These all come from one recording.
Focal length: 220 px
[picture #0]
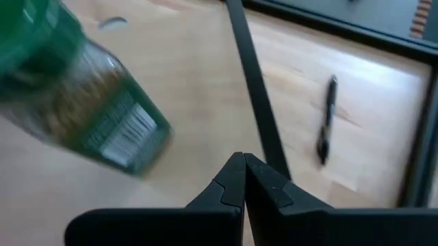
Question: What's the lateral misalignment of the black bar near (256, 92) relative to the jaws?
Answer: Right by 4.0 cm.

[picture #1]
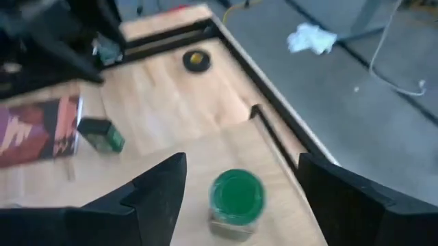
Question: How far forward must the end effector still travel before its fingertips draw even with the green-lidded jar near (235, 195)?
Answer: 4.8 cm.

